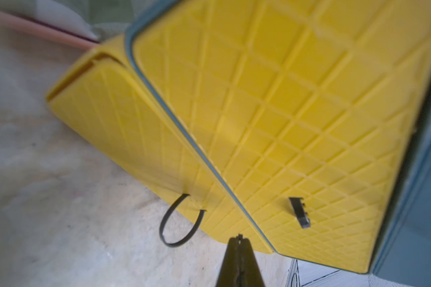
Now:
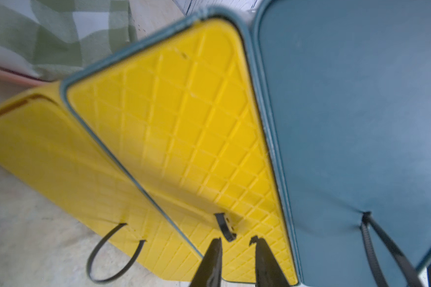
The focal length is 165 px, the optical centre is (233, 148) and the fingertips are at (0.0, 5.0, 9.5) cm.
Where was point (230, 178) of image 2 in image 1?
[329, 160]
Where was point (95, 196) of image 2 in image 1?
[161, 167]
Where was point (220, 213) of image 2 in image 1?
[297, 197]
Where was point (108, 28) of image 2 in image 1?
out of view
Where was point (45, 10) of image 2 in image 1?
out of view
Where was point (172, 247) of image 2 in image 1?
[232, 219]
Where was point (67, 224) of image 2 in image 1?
[138, 189]
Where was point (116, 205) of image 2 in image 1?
[181, 177]
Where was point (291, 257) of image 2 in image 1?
[371, 250]
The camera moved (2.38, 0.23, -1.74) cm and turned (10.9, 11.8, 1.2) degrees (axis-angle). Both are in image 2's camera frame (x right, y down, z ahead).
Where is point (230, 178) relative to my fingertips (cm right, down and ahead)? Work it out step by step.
In image 1: (329, 160)
Lens distortion: small
Corrected for the turn = (329, 160) rotated by (-10.9, -11.8, -1.2) degrees = (290, 188)
Parallax in x = 290 - 230 = 60 px
Pixels from centre = 290 - 233 = 57 px
Depth = (focal length · move right - pixels from centre · move ahead) / parallax = (165 · 2.38 - 57 · (-1.74)) / 60 = (392.7 - (-99.18)) / 60 = 491.88 / 60 = 8.2 cm
Right of the camera = (x - centre x) · depth / focal length = (230 - 233) · 8.2 / 165 = -0.1 cm
Down from the camera = (y - centre y) · depth / focal length = (178 - 148) · 8.2 / 165 = 1.5 cm
Offset = (right, down, depth) - fingertips = (-0.1, 1.5, 8.2) - (0.0, 5.0, 9.5) = (-0.1, -3.5, -1.3) cm
If I closed now, would that point be between the fingertips? no
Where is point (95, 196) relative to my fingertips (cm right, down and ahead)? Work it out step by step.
In image 1: (161, 167)
Lens distortion: small
Corrected for the turn = (161, 167) rotated by (-10.9, -11.8, -1.2) degrees = (112, 207)
Parallax in x = 112 - 95 = 17 px
Pixels from centre = 112 - 233 = -121 px
Depth = (focal length · move right - pixels from centre · move ahead) / parallax = (165 · 2.38 - (-121) · (-1.74)) / 17 = (392.7 - 210.54) / 17 = 182.16 / 17 = 10.7 cm
Right of the camera ≈ -9.0 cm
Down from the camera ≈ 2.9 cm
Offset = (right, down, depth) - fingertips = (-9.0, 2.9, 10.7) - (0.0, 5.0, 9.5) = (-9.0, -2.1, 1.2) cm
If I closed now, would that point be between the fingertips? no
